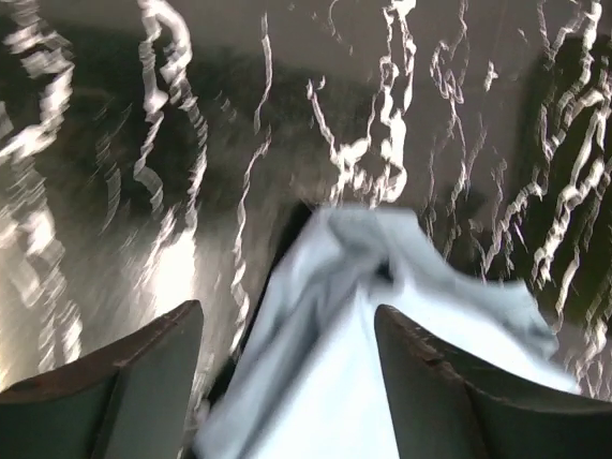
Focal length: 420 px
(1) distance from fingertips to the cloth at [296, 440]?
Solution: I'd put it at 128mm.
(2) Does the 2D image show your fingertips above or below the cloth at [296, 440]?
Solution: In the 2D image, the fingertips are above the cloth at [296, 440].
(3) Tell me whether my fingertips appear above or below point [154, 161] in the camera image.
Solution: The fingertips appear below point [154, 161] in the camera image.
